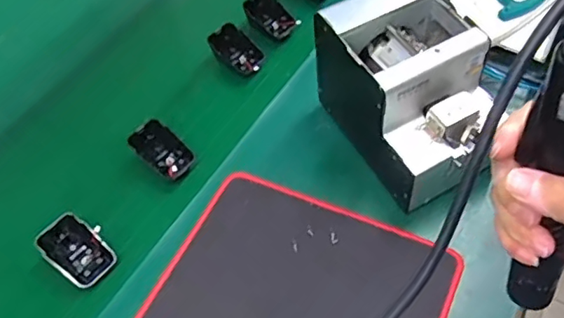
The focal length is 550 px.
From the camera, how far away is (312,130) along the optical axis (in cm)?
65.2

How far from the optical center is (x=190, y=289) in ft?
1.78

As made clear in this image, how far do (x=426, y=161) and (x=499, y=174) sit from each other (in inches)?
8.00

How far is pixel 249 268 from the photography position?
0.55 m

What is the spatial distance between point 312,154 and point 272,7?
22.9cm

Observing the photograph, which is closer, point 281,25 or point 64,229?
point 64,229

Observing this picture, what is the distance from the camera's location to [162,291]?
54.0 centimetres

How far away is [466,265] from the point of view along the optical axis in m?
0.53

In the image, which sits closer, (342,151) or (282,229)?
(282,229)

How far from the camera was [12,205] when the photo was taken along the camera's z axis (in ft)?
3.76

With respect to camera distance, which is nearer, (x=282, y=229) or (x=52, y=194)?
(x=282, y=229)

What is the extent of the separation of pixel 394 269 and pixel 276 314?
12.3cm

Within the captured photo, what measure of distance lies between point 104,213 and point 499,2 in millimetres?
931

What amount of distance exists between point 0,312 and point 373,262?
0.85 meters

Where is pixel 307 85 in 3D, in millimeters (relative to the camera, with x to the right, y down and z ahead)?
(33, -91, 683)

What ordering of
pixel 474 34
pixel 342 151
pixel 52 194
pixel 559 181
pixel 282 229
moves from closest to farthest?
pixel 559 181
pixel 474 34
pixel 282 229
pixel 342 151
pixel 52 194

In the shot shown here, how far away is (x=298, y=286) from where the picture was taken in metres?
0.55

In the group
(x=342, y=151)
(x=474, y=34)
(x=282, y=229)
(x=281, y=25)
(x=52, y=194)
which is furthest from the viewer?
(x=52, y=194)

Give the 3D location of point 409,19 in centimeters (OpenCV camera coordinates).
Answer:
(13.7, -15.0, 57.8)

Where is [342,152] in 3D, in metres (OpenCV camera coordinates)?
(0.070, -0.007, 0.622)

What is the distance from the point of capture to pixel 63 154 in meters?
1.21

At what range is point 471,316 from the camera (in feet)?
1.71

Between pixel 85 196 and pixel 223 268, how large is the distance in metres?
0.78
